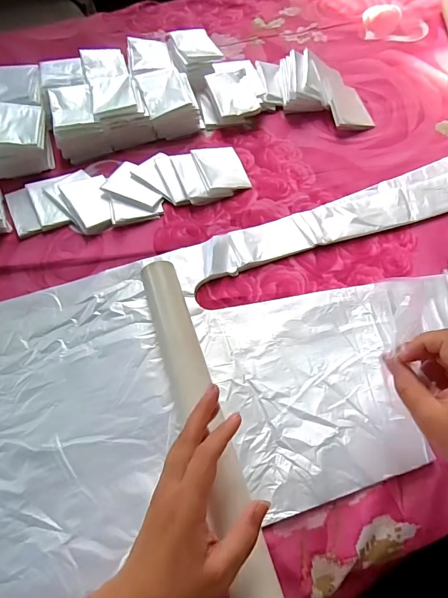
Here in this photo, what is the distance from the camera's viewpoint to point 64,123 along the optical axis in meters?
0.513

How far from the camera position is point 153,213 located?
1.602 ft

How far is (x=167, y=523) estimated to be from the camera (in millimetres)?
248

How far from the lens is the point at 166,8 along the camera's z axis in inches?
28.02

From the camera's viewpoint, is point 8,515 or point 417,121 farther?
point 417,121

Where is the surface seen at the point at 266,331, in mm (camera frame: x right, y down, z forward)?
(46, 35, 408)

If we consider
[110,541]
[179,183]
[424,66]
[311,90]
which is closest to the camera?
[110,541]

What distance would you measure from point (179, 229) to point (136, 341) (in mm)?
155

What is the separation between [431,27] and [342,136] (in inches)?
12.56

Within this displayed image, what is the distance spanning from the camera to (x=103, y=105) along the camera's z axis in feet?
1.732

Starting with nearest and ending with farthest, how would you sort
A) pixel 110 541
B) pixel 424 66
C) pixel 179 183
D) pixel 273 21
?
pixel 110 541
pixel 179 183
pixel 424 66
pixel 273 21

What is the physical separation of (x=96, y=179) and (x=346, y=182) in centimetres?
34.2

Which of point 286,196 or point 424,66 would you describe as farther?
point 424,66

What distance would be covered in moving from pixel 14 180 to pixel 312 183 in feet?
1.341

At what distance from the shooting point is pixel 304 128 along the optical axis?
1.845ft

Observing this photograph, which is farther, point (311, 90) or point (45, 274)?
point (311, 90)

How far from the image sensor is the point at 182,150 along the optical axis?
539 mm

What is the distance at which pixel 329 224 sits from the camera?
0.464 m

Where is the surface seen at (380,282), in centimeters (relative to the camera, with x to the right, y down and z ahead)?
(17.7, -1.9, 42.4)

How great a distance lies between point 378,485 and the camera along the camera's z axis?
0.341 meters

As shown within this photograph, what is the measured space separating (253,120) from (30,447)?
51.9cm

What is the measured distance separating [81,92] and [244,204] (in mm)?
294

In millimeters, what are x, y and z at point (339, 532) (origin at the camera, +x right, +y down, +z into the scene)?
(100, 203, 325)
